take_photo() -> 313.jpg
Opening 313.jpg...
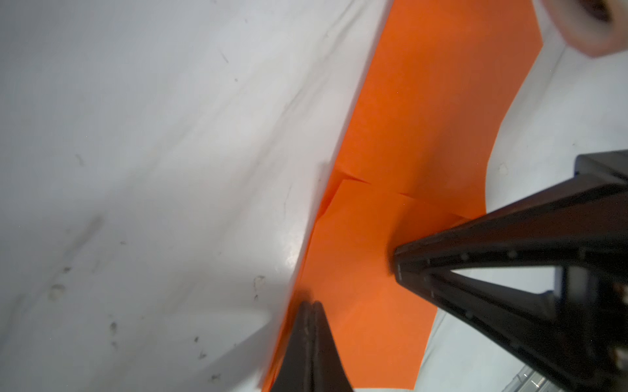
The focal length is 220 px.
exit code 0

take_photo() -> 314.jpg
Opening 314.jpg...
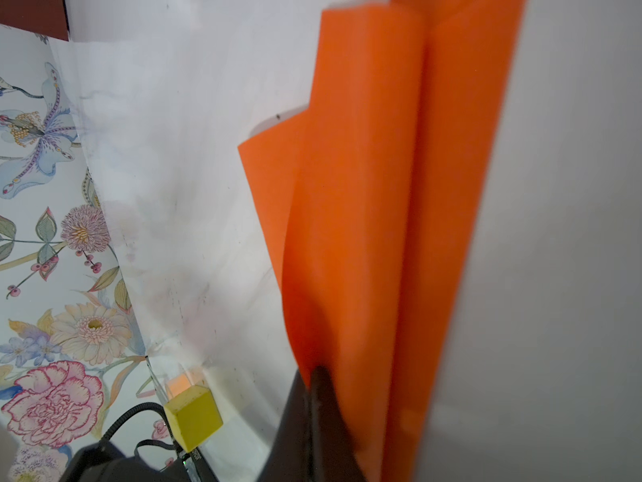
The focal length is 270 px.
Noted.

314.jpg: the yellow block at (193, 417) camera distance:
8.3 inches
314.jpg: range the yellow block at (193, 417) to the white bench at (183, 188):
6.7 inches
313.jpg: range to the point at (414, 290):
4.1 inches
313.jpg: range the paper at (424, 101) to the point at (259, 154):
3.3 inches
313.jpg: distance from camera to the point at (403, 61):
3.9 inches
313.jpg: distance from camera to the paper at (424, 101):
4.2 inches
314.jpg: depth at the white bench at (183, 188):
5.7 inches
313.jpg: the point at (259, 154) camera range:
3.2 inches
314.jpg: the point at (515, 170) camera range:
1.7 inches
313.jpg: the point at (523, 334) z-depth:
3.3 inches
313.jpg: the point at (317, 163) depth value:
3.6 inches
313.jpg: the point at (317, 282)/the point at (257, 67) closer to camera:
The point at (257, 67)
